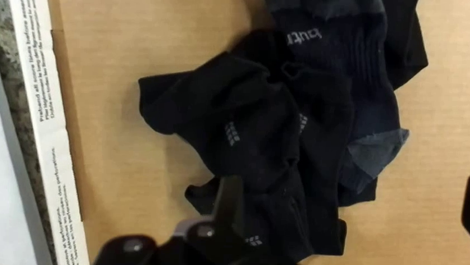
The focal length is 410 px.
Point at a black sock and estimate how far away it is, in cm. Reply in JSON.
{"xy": [228, 111], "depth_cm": 27.6}
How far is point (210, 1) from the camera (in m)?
0.29
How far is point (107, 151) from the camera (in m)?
0.32
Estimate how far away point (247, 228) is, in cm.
29.9
